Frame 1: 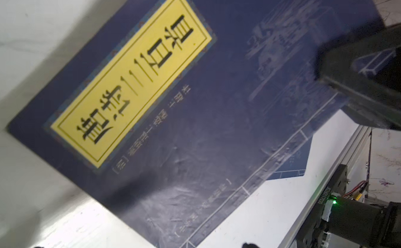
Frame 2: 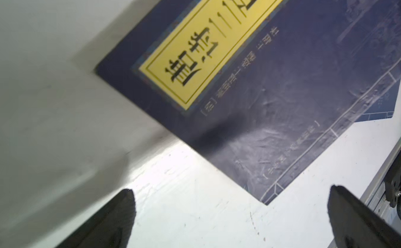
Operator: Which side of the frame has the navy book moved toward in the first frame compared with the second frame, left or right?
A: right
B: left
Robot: B
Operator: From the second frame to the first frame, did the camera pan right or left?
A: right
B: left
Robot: A
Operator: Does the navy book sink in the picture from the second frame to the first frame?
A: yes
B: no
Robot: A
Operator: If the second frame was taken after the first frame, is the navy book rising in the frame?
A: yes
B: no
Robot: A
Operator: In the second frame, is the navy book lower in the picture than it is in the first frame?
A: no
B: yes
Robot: A
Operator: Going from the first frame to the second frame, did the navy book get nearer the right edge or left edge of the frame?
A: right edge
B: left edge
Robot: A
